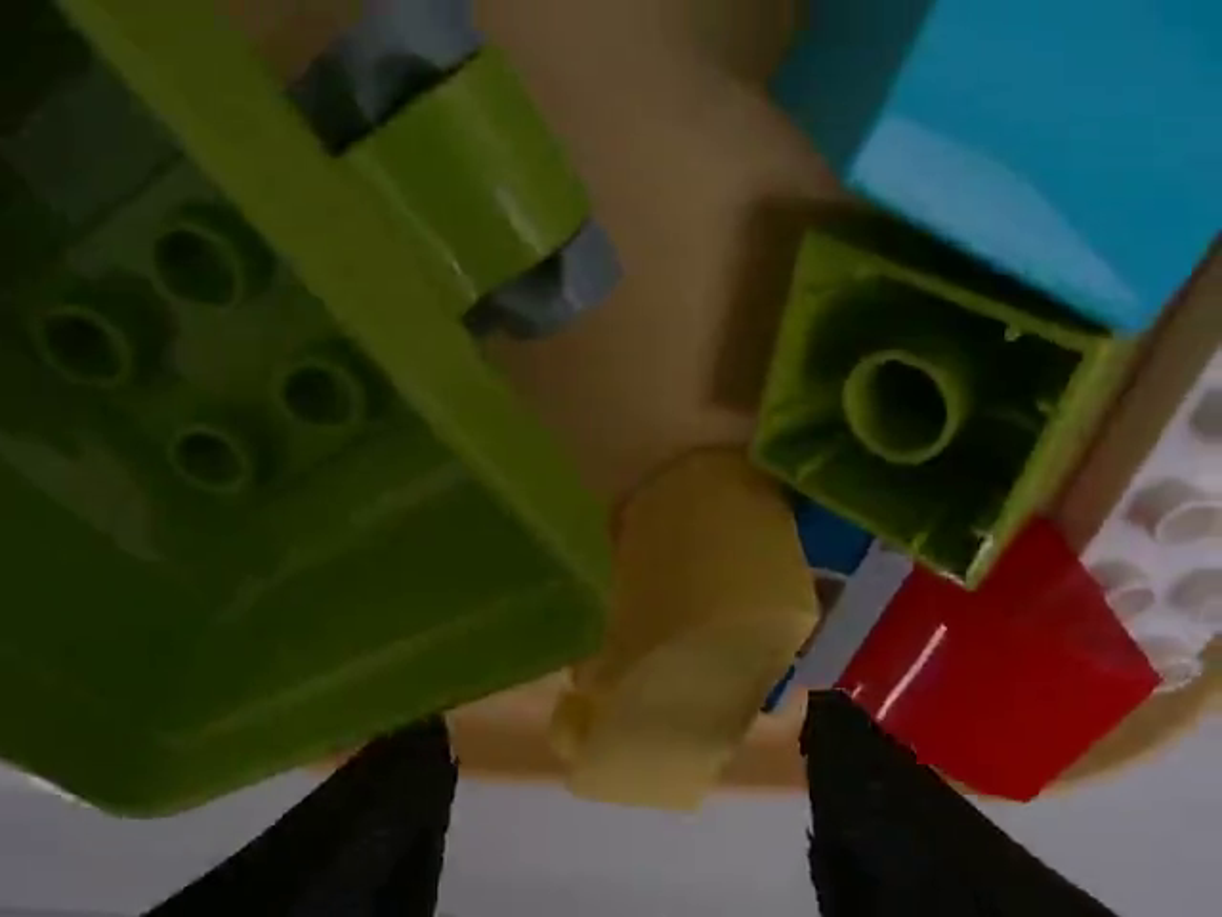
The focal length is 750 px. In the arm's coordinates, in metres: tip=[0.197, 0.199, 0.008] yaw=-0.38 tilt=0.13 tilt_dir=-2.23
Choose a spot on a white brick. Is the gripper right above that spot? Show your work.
White brick: at (1180, 507)
Where the gripper would land: (632, 713)
Offset right in the picture ≈ 0.079 m
Offset up in the picture ≈ 0.017 m
Picture right, in the arm's axes = (cos(yaw), sin(yaw)) = (cos(-0.38), sin(-0.38)) = (0.929, -0.371)
Picture up, in the arm's axes = (-sin(yaw), cos(yaw)) = (0.371, 0.929)
Move = offset right * picture right + offset up * picture up = 0.079 * (0.929, -0.371) + 0.017 * (0.371, 0.929) = (0.080, -0.014) m
New position = tip + move = (0.197, 0.199) + (0.080, -0.014) = (0.277, 0.185) m
Length of the move = sqrt(0.080^2 + (-0.014)^2) = 0.081 m
Lined up (within 0.02 m)? 0.081 >= 0.02, so no
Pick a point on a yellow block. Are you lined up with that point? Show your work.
Yellow block: at (692, 623)
Where the gripper would land: (632, 713)
Offset right in the picture ≈ 0.008 m
Offset up in the picture ≈ 0.016 m
Picture right, in the arm's axes = (cos(yaw), sin(yaw)) = (cos(-0.38), sin(-0.38)) = (0.929, -0.371)
Picture up, in the arm's axes = (-sin(yaw), cos(yaw)) = (0.371, 0.929)
Move = offset right * picture right + offset up * picture up = 0.008 * (0.929, -0.371) + 0.016 * (0.371, 0.929) = (0.013, 0.012) m
New position = tip + move = (0.197, 0.199) + (0.013, 0.012) = (0.210, 0.211) m
Length of the move = sqrt(0.013^2 + 0.012^2) = 0.018 m
Lined up (within 0.02 m)? 0.018 < 0.02, so yes
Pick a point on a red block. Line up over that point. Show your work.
Red block: at (1014, 658)
Where the gripper would land: (632, 713)
Offset right in the picture ≈ 0.053 m
Offset up in the picture ≈ 0.002 m
Picture right, in the arm's axes = (cos(yaw), sin(yaw)) = (cos(-0.38), sin(-0.38)) = (0.929, -0.371)
Picture up, in the arm's axes = (-sin(yaw), cos(yaw)) = (0.371, 0.929)
Move = offset right * picture right + offset up * picture up = 0.053 * (0.929, -0.371) + 0.002 * (0.371, 0.929) = (0.050, -0.018) m
New position = tip + move = (0.197, 0.199) + (0.050, -0.018) = (0.247, 0.181) m
Length of the move = sqrt(0.050^2 + (-0.018)^2) = 0.053 m
Already lined up (within 0.02 m)? 0.053 >= 0.02, so no
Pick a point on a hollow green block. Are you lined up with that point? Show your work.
Hollow green block: at (917, 409)
Where the gripper would land: (632, 713)
Offset right in the picture ≈ 0.033 m
Offset up in the picture ≈ 0.039 m
Picture right, in the arm's axes = (cos(yaw), sin(yaw)) = (cos(-0.38), sin(-0.38)) = (0.929, -0.371)
Picture up, in the arm's axes = (-sin(yaw), cos(yaw)) = (0.371, 0.929)
Move = offset right * picture right + offset up * picture up = 0.033 * (0.929, -0.371) + 0.039 * (0.371, 0.929) = (0.045, 0.024) m
New position = tip + move = (0.197, 0.199) + (0.045, 0.024) = (0.242, 0.223) m
Length of the move = sqrt(0.045^2 + 0.024^2) = 0.051 m
Lined up (within 0.02 m)? 0.051 >= 0.02, so no
